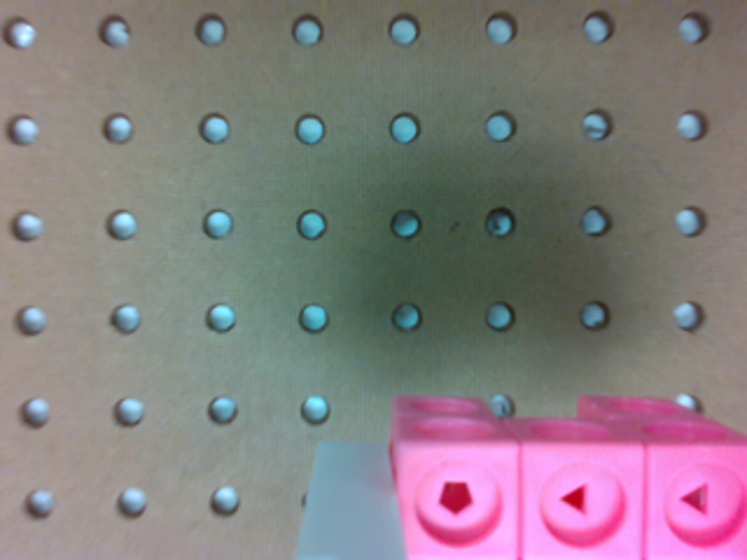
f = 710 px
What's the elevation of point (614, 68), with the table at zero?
0.0 inches
